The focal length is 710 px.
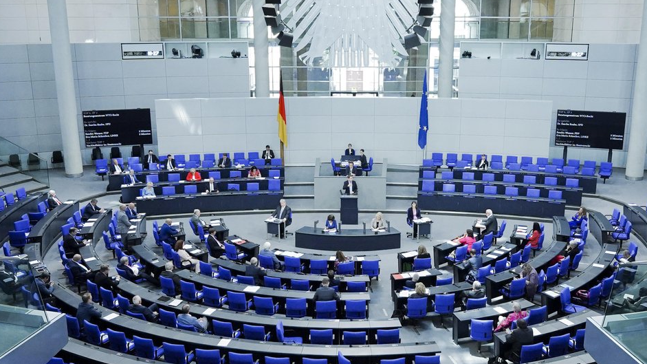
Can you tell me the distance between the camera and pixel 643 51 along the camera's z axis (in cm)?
2521

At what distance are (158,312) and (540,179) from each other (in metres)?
14.7

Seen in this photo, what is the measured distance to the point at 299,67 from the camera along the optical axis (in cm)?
2908

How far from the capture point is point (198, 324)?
12.8 meters

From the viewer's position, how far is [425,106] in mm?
23418

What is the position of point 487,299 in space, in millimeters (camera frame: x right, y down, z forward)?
(3439, 2464, 14565)

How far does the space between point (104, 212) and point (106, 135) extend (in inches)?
277

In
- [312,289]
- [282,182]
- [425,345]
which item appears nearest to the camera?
[425,345]

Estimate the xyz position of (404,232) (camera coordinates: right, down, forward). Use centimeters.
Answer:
(234, 147, 2030)

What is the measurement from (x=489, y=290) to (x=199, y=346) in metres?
6.36

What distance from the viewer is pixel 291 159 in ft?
87.0

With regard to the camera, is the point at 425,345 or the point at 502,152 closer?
the point at 425,345

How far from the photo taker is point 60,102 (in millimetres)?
26500

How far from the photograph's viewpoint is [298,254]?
17.0 meters

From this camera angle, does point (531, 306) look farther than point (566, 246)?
No

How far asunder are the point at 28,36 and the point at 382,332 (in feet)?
72.4

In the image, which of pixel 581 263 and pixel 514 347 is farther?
pixel 581 263

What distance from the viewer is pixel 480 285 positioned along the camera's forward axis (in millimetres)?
14487

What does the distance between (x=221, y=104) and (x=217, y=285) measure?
1268 cm

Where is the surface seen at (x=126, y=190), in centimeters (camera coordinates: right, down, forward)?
(-597, 33, 2202)

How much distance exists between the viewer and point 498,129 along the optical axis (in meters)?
26.2

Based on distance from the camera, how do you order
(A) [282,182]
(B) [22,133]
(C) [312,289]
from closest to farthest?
1. (C) [312,289]
2. (A) [282,182]
3. (B) [22,133]

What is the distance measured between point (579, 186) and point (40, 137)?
2021 cm
